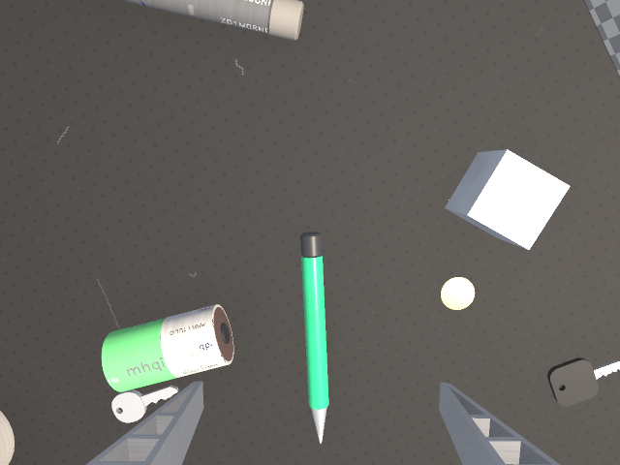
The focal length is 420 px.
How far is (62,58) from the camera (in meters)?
0.226

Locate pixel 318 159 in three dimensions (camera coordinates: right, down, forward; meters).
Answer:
(0.005, -0.040, 0.234)

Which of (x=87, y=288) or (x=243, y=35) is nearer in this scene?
(x=243, y=35)

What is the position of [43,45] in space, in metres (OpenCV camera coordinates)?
(-0.142, -0.099, 0.225)

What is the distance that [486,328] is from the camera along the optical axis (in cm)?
24.9

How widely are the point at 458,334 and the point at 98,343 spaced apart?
0.696ft

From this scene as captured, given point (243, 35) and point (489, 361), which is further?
point (489, 361)

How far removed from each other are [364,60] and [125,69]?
128 millimetres

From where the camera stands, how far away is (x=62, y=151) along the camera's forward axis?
0.234 meters

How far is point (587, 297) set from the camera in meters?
0.246

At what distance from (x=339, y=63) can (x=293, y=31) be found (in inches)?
1.21

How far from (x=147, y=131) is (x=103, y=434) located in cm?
18.5

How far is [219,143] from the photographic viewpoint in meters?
0.233

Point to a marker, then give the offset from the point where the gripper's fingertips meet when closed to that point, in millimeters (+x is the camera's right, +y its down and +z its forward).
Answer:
(315, 326), offset (-2, -17, 55)

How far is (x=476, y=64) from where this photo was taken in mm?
226

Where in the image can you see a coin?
(457, 293)

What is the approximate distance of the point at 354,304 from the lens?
9.71 inches

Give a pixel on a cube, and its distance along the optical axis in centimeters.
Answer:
(507, 197), 20.2 centimeters

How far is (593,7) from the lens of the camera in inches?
23.86

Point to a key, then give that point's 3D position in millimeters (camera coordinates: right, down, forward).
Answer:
[139, 402], at (-102, 101, 252)

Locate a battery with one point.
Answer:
(168, 349)
